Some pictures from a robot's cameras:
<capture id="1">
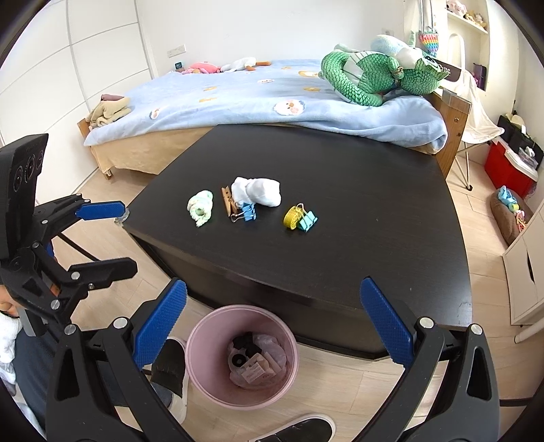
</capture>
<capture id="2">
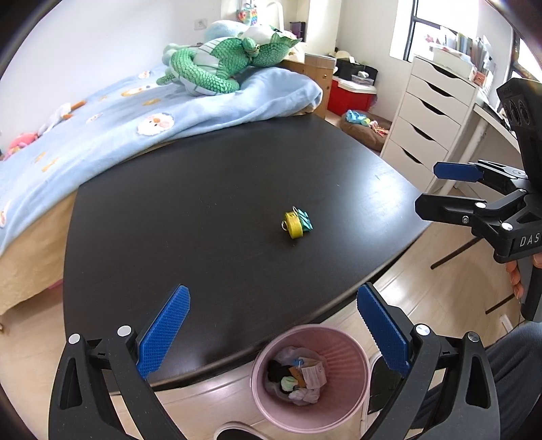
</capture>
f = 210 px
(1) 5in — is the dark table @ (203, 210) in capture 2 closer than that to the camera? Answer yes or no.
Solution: no
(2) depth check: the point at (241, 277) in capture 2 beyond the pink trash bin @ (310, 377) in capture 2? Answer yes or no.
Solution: no
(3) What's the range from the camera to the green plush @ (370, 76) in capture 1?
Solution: roughly 16.5in
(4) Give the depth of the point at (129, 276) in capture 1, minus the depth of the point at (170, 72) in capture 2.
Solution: -12.0in
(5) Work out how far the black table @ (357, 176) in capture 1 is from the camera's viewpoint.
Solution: roughly 13.0in
